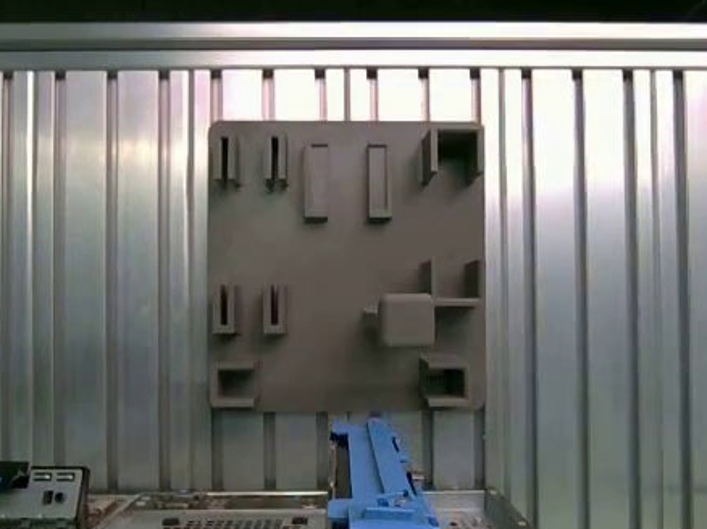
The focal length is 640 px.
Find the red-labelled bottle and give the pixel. Not found
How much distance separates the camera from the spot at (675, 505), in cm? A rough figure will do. About 48cm
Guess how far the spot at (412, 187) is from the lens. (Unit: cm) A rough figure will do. About 48cm
